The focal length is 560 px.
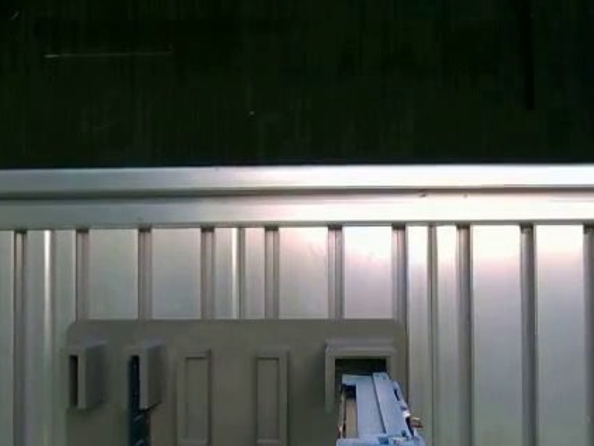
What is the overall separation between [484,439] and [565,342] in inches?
3.08

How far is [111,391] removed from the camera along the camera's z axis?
33.9 centimetres

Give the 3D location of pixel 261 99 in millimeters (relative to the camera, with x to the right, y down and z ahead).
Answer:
(-70, -250, 1175)

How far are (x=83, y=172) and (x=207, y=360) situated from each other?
141mm

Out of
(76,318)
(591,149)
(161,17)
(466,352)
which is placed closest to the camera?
(466,352)

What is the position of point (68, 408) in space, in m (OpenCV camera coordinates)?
(-0.139, 0.113, 0.341)

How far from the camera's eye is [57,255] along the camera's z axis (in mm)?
359

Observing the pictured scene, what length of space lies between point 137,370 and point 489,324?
21.1 cm

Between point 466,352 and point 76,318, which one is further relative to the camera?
point 76,318

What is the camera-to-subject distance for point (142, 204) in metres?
0.358

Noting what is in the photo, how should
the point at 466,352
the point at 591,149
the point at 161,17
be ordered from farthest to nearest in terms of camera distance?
the point at 161,17 → the point at 591,149 → the point at 466,352

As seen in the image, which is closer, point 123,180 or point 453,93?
point 123,180

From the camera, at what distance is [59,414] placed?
1.139 feet

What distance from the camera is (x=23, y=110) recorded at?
1.223 meters

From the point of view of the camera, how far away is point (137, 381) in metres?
0.319

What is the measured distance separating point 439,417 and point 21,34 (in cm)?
123.9

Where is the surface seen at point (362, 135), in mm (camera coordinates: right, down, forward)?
(134, -175, 1144)

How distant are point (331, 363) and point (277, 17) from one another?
1.033m

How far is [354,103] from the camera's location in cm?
115.6

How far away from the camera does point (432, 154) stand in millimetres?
1126

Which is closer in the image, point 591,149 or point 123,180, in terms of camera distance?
point 123,180

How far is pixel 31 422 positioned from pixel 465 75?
1.036 m

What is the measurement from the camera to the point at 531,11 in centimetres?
115.3
